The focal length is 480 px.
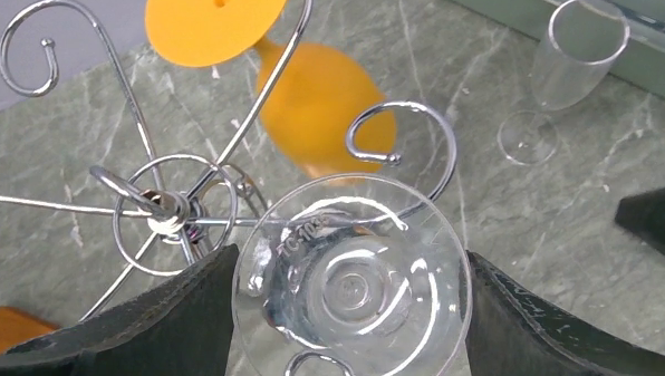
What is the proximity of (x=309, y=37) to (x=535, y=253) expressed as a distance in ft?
1.22

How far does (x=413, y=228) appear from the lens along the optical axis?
0.466 feet

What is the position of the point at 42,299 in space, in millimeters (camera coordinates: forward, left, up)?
(577, 333, -129)

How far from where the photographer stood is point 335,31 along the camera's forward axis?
60.4 cm

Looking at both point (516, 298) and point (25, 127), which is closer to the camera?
point (516, 298)

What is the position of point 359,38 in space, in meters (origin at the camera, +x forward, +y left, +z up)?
(0.595, -0.035, 0.183)

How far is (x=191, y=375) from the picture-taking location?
10.5cm

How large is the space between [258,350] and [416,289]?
48 mm

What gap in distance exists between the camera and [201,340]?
0.11m

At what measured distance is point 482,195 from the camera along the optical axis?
51.5 centimetres

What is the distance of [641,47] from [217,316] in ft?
1.55

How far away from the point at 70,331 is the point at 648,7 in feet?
1.61

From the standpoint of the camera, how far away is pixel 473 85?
55.1 centimetres

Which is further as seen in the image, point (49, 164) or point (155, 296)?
point (49, 164)

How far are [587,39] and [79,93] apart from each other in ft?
1.95

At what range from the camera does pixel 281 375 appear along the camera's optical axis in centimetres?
13.5

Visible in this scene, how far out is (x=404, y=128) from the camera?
1.814ft

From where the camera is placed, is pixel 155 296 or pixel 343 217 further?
pixel 343 217

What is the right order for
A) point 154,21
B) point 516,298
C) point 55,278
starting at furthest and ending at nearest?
point 55,278 > point 154,21 > point 516,298

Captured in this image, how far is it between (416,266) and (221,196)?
459 mm

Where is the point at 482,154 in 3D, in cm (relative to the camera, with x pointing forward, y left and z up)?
(52.8, -16.8, 3.7)

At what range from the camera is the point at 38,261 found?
59.2cm

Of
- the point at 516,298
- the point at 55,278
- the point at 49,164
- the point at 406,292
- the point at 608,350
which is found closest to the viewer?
the point at 608,350
